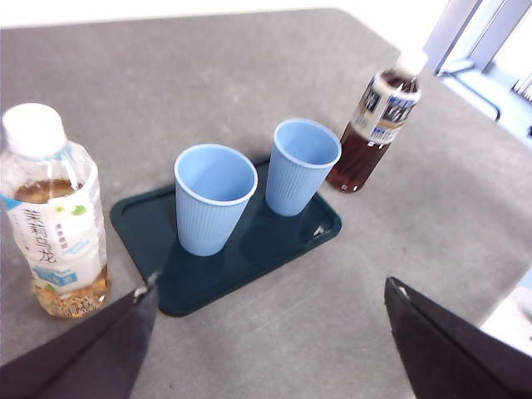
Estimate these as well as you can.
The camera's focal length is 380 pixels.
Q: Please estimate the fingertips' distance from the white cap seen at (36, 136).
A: 180mm
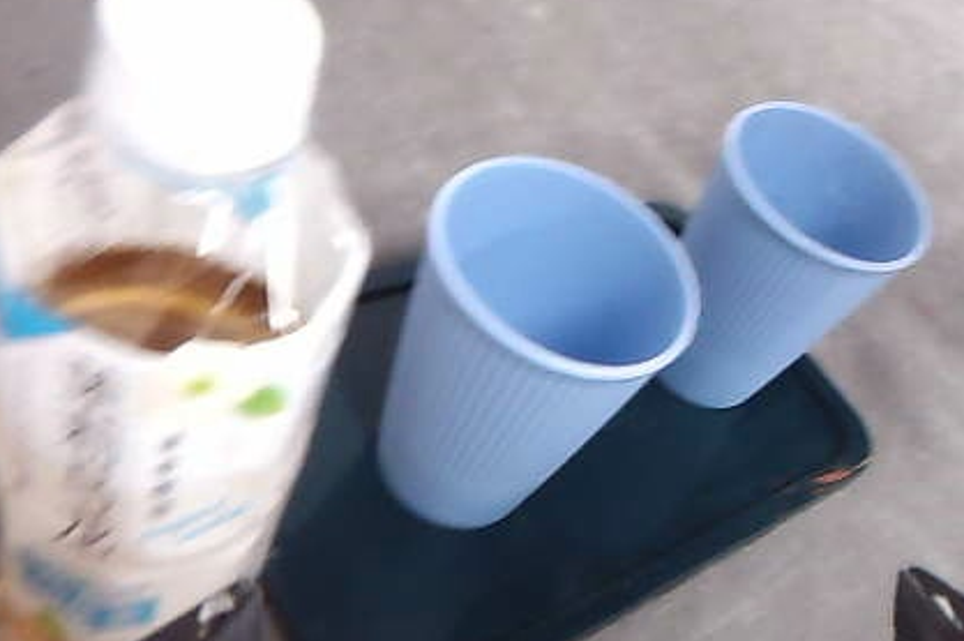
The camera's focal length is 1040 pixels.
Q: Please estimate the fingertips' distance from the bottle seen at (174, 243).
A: 92mm
